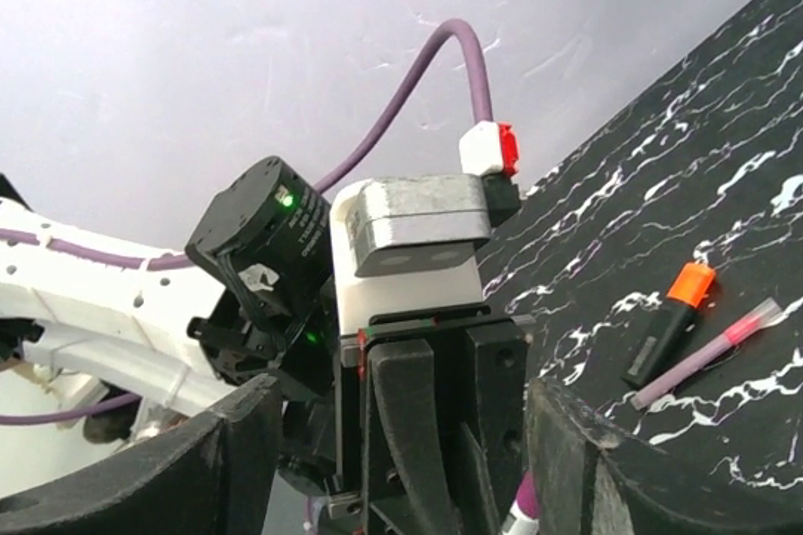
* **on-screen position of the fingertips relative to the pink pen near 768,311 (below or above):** Below.
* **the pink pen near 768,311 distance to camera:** 43.8 cm.
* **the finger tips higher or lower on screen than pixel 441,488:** Higher.
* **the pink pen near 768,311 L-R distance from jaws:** 23.9 cm right.
